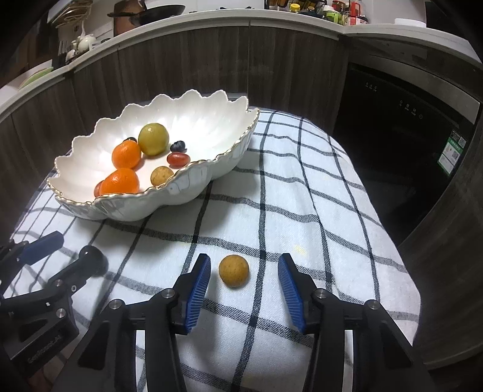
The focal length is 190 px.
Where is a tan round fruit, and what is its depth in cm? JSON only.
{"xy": [234, 270], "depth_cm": 12.0}
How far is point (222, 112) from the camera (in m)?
0.256
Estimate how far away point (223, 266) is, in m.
0.124
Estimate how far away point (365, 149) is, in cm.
50.5
